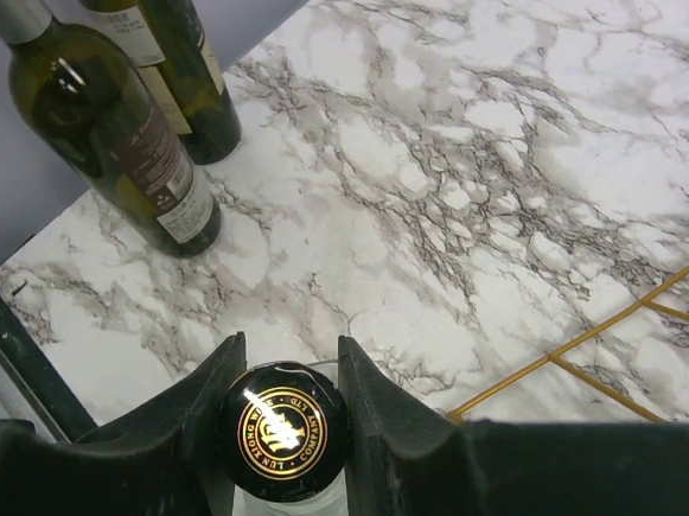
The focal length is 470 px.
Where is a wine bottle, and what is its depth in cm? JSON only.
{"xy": [78, 91], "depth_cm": 25.7}
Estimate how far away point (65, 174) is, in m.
0.49
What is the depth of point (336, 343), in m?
0.39
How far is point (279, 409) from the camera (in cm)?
10.7
